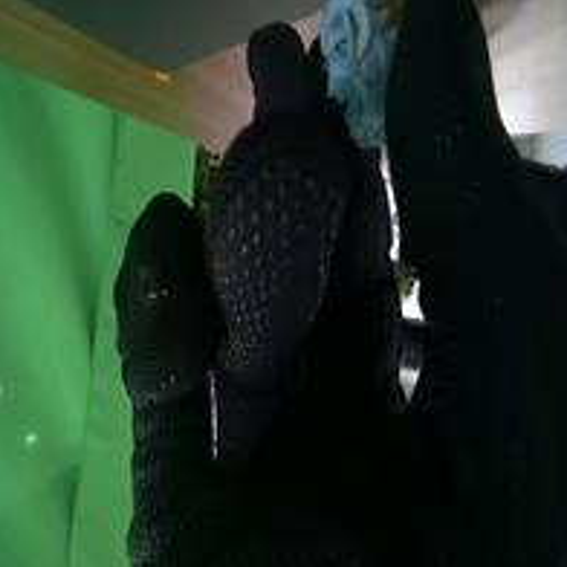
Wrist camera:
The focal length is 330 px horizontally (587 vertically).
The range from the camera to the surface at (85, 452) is 984 millimeters.
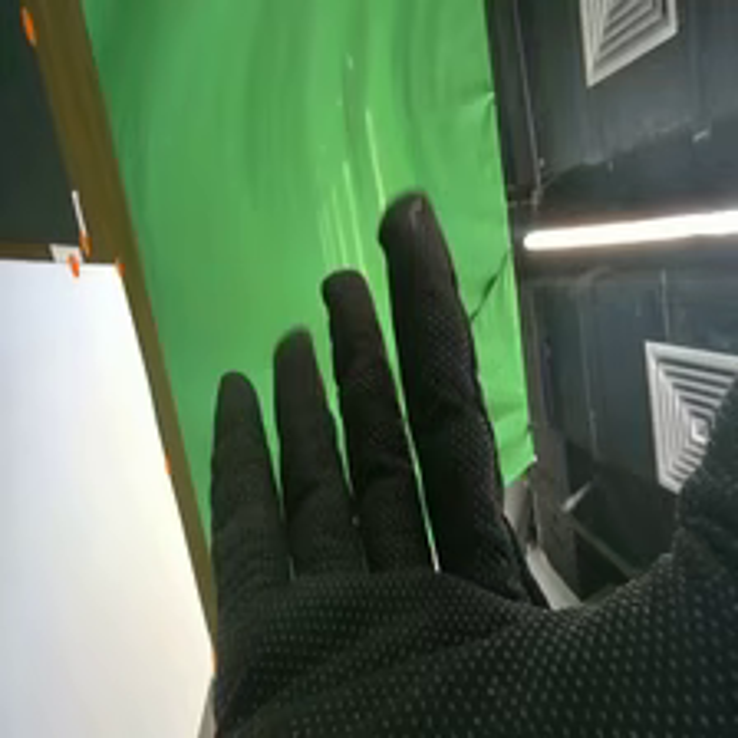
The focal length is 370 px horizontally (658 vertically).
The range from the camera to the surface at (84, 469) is 283 millimeters.
